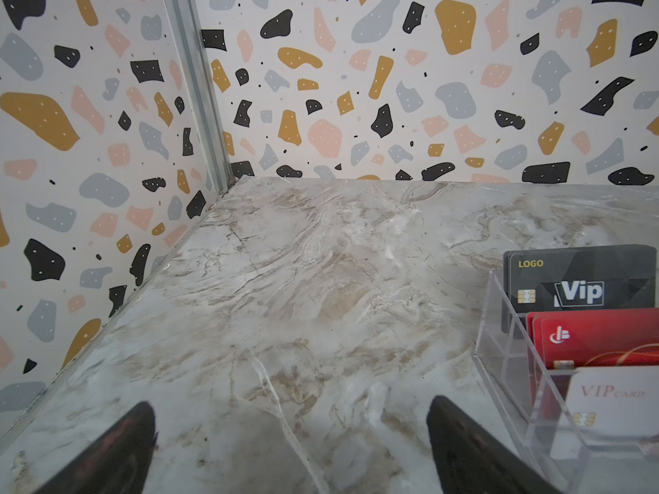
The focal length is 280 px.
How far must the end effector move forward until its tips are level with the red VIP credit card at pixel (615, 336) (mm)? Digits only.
60

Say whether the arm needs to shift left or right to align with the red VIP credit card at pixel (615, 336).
right

